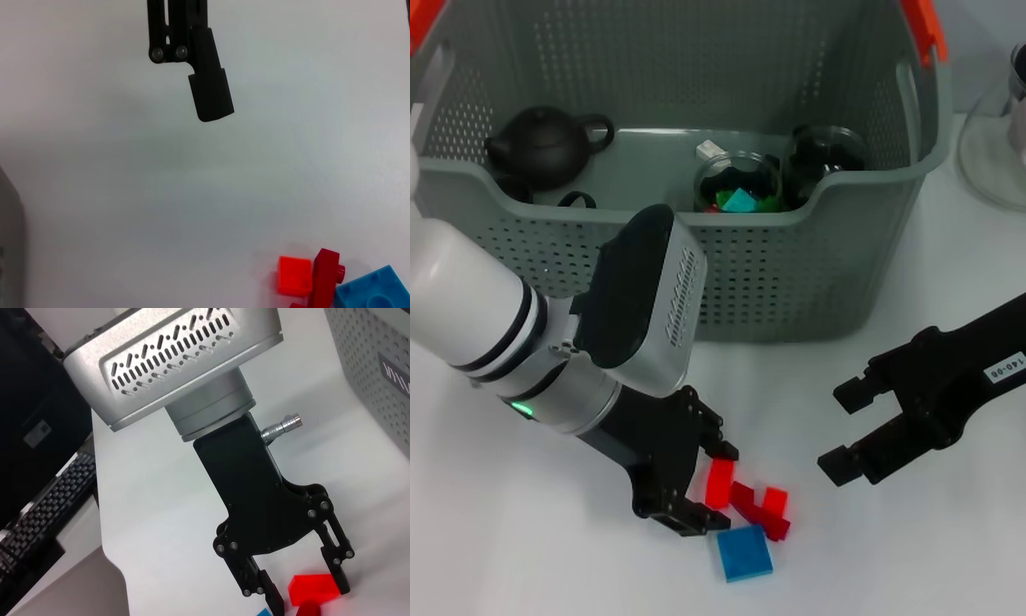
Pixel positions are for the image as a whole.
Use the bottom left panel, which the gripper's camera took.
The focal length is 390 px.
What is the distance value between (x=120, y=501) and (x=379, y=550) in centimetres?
29.2

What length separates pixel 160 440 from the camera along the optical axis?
50.1 cm

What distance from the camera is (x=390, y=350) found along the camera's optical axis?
0.241m

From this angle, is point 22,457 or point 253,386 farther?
point 22,457

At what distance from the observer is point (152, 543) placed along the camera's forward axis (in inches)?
15.89

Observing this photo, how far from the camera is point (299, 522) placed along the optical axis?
0.234 metres

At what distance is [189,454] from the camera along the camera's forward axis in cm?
45.8

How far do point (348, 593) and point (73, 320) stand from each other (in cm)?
62.1

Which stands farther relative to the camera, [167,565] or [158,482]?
[158,482]

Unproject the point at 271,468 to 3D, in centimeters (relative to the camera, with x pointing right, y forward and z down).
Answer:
(3.6, 22.2, 0.2)

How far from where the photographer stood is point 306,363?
45.6 cm

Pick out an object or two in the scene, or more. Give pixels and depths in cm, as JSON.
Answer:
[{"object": "keyboard", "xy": [40, 512], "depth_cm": 84.8}]

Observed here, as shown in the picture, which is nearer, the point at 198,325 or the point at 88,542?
the point at 198,325

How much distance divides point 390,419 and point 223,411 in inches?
6.67

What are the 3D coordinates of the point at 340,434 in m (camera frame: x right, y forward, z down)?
(0.126, 0.375, -0.029)

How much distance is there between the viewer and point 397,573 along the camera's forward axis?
0.280 metres

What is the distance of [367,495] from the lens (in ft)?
1.069

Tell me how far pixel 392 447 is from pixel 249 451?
0.600 ft
